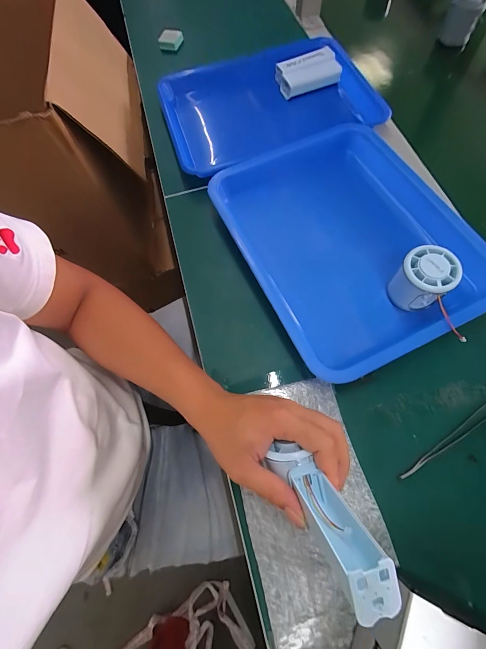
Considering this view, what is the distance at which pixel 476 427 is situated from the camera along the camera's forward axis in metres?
0.313

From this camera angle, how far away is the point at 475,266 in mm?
365

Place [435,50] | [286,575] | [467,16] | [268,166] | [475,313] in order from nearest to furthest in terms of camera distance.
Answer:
[286,575]
[475,313]
[268,166]
[467,16]
[435,50]

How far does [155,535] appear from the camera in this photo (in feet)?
1.413

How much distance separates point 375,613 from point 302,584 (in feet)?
0.460

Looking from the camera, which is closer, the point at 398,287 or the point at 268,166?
the point at 398,287

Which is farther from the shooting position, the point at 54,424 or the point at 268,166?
the point at 268,166

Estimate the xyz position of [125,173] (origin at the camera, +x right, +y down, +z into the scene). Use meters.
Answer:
(-0.254, -0.326, 0.650)

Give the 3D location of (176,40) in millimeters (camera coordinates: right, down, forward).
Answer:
(-133, -566, 601)

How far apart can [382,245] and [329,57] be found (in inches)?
13.57

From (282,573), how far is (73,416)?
9.69 inches

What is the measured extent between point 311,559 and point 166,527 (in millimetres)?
248

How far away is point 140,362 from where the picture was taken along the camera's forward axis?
0.327 metres

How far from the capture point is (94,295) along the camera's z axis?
35.5 cm

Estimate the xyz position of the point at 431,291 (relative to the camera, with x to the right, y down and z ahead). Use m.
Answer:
(0.196, -0.035, 0.313)

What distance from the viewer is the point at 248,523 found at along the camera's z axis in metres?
0.284

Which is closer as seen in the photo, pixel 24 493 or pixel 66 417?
pixel 24 493

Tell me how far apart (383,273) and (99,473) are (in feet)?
1.572

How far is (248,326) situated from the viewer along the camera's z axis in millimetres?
375

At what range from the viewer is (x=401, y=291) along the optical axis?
0.345m

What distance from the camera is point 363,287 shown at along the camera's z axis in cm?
51.5

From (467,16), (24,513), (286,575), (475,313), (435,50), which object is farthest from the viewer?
(435,50)

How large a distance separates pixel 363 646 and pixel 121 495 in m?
0.251
